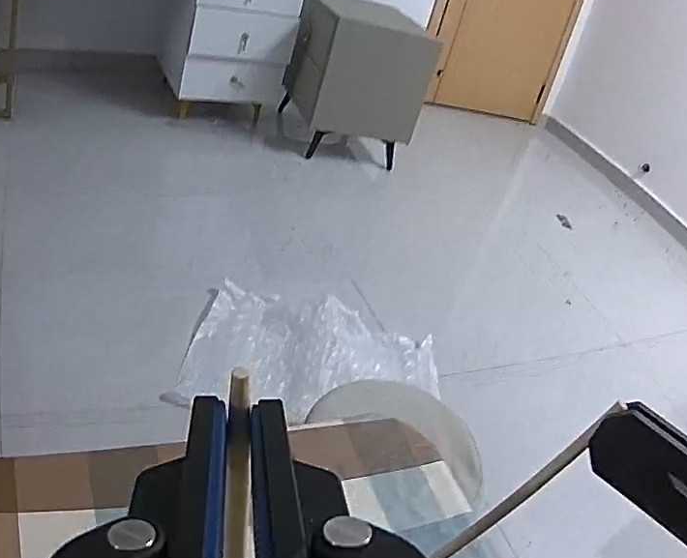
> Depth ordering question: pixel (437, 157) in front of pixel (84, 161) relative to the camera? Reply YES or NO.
NO
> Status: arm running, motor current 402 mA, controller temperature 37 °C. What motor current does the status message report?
The reported motor current is 402 mA.
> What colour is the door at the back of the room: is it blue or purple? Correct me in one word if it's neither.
Tan
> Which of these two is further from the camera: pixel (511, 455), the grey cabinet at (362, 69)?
the grey cabinet at (362, 69)
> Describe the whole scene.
A black gripper holds a thin wooden stick above a checked surface, with another stick and a black gripper-like part at the right. Beyond it, a crumpled sheet of clear plastic lies on a pale tiled floor. Two pieces of storage furniture and a wooden door stand at the back of the room.
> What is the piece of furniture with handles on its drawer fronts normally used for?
It is normally used for storing things such as clothes or small household items.
